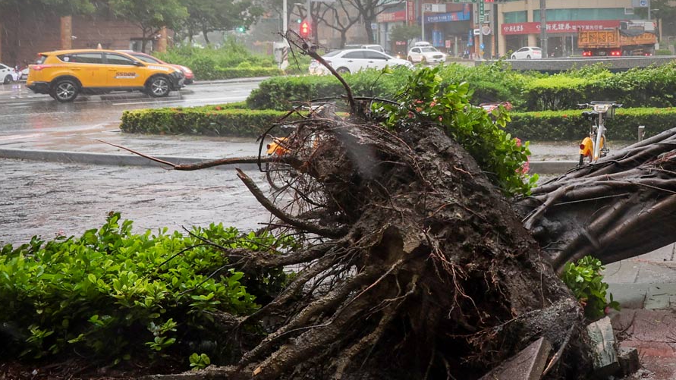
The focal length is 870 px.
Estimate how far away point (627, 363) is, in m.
4.461
